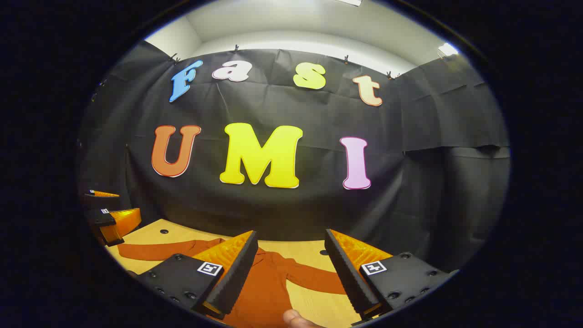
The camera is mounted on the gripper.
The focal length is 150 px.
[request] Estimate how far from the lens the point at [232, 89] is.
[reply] Around 0.642 m
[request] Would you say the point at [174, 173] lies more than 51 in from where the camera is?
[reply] No
